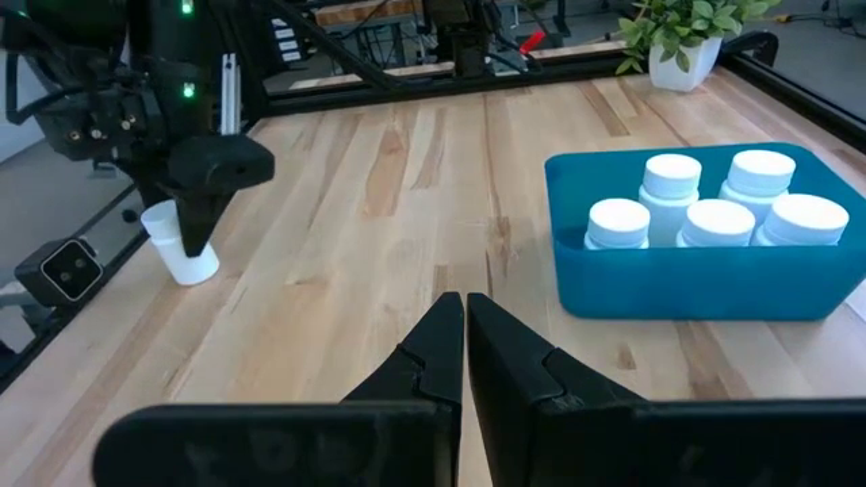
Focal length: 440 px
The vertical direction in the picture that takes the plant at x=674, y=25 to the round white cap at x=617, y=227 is down.
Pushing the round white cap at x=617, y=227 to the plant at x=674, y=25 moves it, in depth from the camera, farther
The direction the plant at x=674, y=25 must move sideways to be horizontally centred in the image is left.
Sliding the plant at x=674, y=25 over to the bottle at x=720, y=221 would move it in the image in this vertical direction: down.
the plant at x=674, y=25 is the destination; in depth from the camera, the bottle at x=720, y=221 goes farther
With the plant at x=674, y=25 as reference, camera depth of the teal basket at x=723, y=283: closer.
